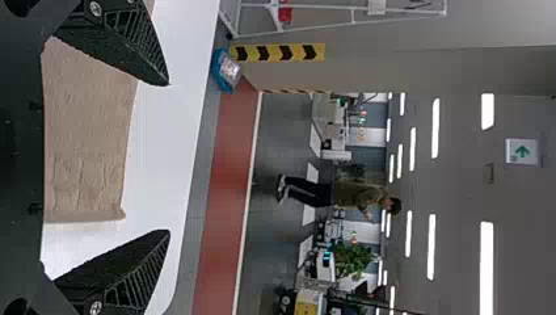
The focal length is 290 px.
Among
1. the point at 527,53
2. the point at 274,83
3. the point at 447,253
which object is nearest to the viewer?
the point at 527,53

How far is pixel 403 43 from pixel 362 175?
44.810 feet

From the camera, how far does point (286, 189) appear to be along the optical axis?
4.753 metres

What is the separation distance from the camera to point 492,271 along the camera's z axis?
3205 mm

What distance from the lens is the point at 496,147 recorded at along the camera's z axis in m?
3.363

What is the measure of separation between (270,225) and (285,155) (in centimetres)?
114.0

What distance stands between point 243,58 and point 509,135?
2962 millimetres

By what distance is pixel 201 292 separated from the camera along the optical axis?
221.0cm

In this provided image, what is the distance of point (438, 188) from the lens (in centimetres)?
560.6

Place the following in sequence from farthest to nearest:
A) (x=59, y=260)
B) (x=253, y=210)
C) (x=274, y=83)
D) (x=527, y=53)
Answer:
(x=253, y=210)
(x=274, y=83)
(x=527, y=53)
(x=59, y=260)

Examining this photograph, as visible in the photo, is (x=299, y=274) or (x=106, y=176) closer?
(x=106, y=176)

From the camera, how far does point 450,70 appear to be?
7.190 ft

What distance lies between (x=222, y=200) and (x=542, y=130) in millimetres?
2923

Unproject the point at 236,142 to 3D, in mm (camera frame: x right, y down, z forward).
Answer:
(-434, -132, 2716)

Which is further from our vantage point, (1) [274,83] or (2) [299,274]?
(2) [299,274]

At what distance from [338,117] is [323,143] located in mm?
1255

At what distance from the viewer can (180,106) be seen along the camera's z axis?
0.475 metres

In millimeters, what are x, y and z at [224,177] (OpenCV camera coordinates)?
(-504, 189, 2506)

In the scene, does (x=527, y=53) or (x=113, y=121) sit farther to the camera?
(x=527, y=53)

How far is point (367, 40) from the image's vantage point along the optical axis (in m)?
2.061

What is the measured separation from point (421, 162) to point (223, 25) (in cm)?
652.1

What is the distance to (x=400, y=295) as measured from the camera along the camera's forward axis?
8.467 metres

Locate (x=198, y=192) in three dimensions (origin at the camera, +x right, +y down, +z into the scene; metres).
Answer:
(-0.611, 0.263, 2.081)
